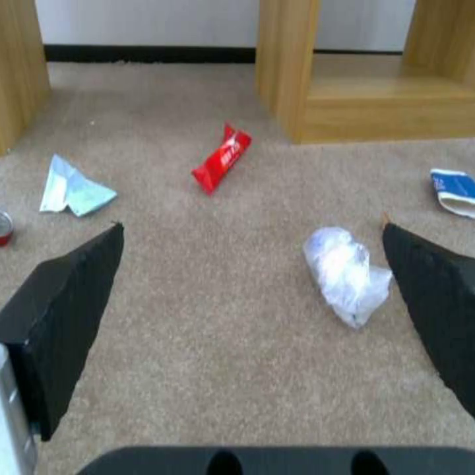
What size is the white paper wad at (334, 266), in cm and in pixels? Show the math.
Actual size ≈ 12.7 cm
Endpoints: (306, 240), (378, 306)
Size in the image = √((378 - 306)² + (306 - 240)²) = 98 px
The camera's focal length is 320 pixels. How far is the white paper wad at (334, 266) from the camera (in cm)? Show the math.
Depth = focal length × actual size / size in the image = 320 × 12.7 / 98 = 41.5 cm
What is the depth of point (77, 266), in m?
0.09
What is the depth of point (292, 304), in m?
0.45
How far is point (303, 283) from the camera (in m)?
0.48
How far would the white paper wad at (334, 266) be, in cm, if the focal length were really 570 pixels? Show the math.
Depth = focal length × actual size / size in the image = 570 × 12.7 / 98 = 73.9 cm
